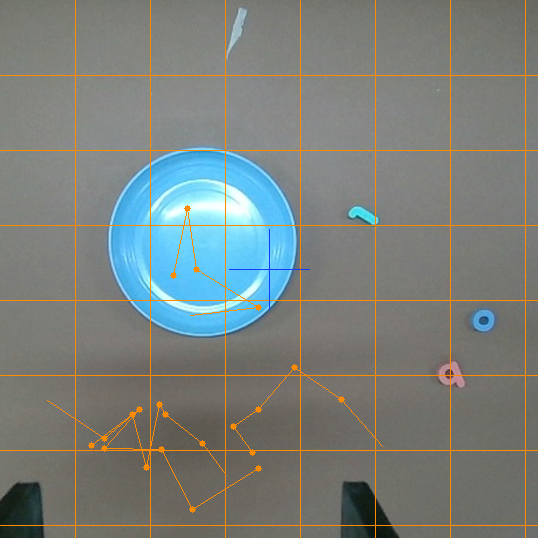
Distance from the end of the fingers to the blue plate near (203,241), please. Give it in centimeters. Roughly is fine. 41
